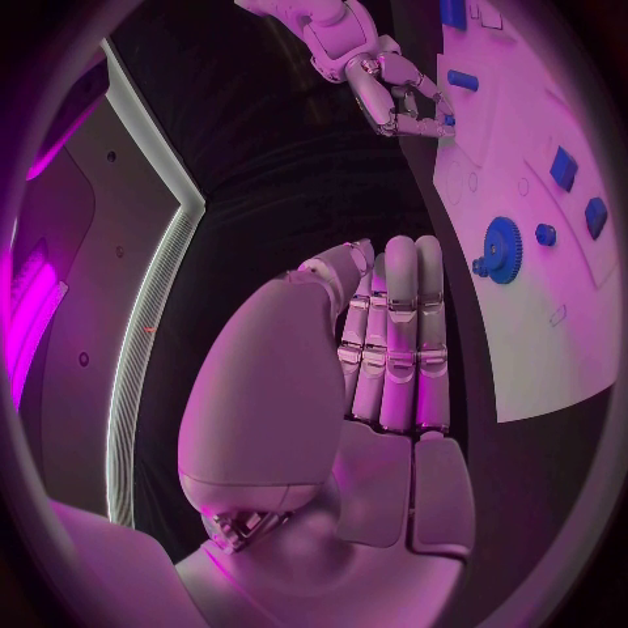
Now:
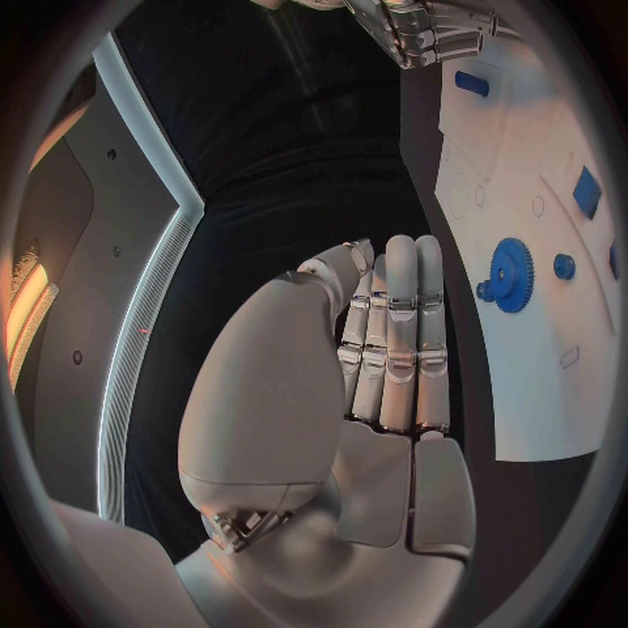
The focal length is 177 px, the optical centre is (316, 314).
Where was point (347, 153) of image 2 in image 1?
[346, 146]
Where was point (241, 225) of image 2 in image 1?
[243, 220]
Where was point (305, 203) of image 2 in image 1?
[306, 196]
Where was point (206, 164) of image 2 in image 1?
[205, 162]
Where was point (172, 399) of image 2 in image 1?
[179, 394]
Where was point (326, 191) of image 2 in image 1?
[327, 184]
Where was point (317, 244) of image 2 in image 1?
[318, 236]
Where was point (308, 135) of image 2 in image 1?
[307, 129]
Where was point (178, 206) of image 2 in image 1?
[179, 204]
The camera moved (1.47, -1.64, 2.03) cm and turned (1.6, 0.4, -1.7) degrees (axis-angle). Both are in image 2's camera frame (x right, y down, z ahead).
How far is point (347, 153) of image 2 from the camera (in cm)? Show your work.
Same point in image 1: (346, 146)
Lens distortion: too large to triangulate
Depth by eye ≈ 83.3 cm
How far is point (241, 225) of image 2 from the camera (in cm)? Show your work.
Same point in image 1: (243, 220)
Lens distortion: too large to triangulate
Depth by eye ≈ 99.7 cm
